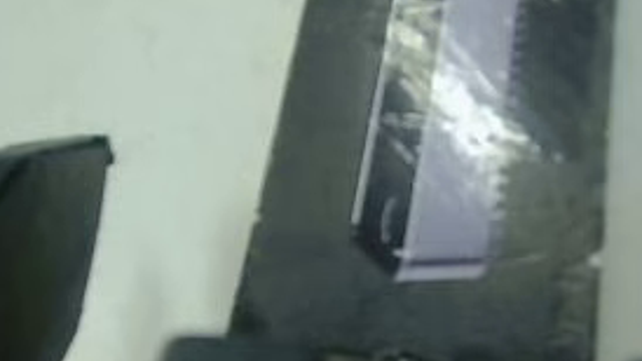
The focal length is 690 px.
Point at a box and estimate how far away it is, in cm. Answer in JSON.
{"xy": [429, 221], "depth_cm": 10.0}
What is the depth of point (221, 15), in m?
0.156
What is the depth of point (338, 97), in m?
0.110
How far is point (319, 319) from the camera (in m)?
0.096
